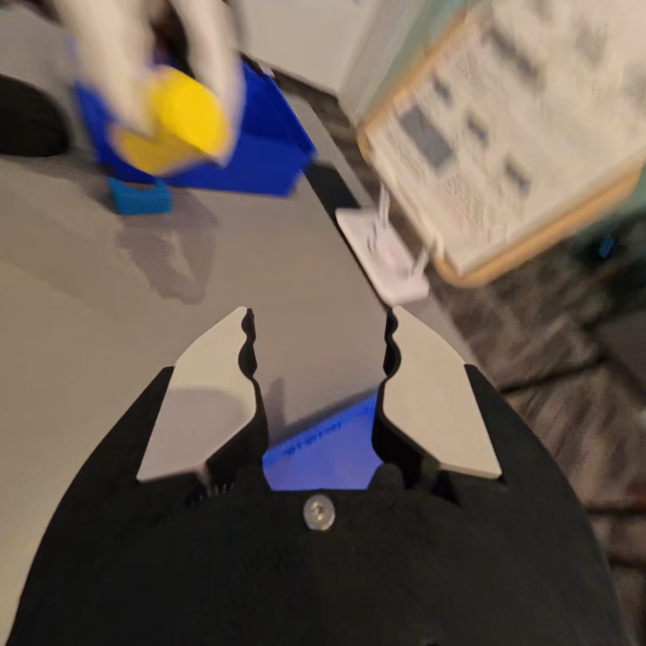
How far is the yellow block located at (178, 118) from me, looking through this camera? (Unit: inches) 5.0 in
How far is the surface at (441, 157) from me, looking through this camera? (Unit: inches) 15.9 in
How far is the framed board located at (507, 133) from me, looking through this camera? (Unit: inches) 14.2 in
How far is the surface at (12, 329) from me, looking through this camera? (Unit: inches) 9.3 in
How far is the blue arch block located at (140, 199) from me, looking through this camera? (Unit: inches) 13.0 in
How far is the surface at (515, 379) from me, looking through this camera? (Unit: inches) 79.9 in
